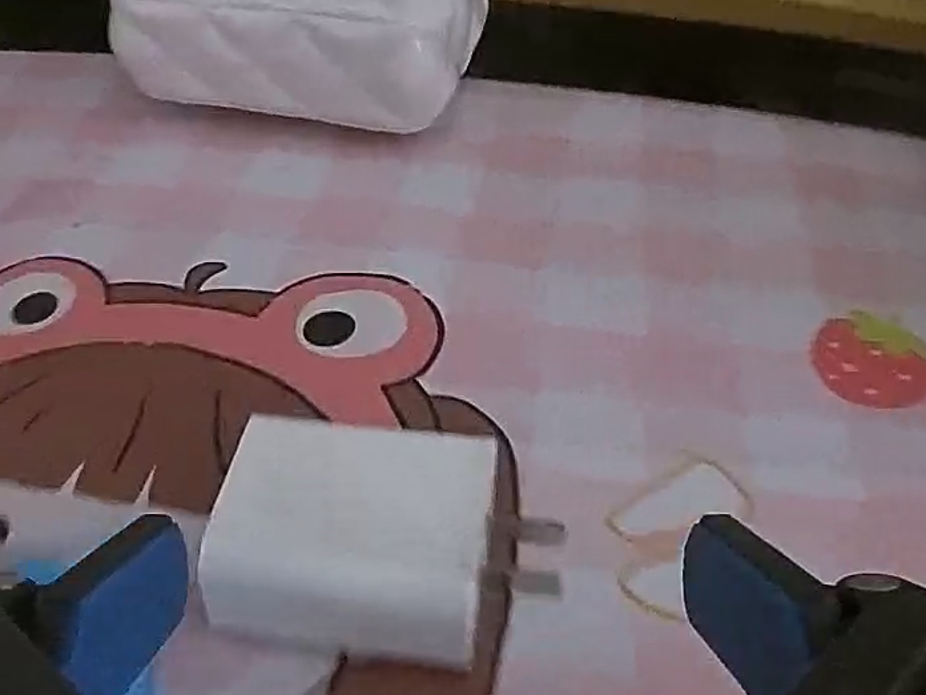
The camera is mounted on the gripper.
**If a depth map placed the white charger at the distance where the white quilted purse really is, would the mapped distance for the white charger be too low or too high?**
Too high.

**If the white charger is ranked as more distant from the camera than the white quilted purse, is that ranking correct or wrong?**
Wrong.

